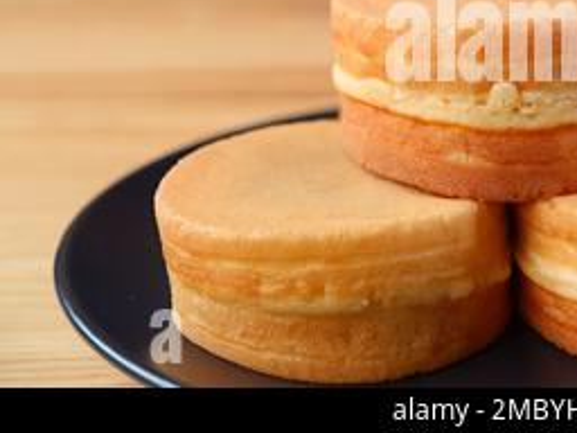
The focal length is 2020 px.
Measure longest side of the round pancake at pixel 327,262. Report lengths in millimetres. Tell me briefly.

I'd say 78 mm.

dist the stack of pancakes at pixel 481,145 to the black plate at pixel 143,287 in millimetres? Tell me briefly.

Roughly 89 mm in a straight line.

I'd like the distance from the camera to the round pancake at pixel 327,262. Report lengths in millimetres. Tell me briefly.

I'd estimate 423 mm.

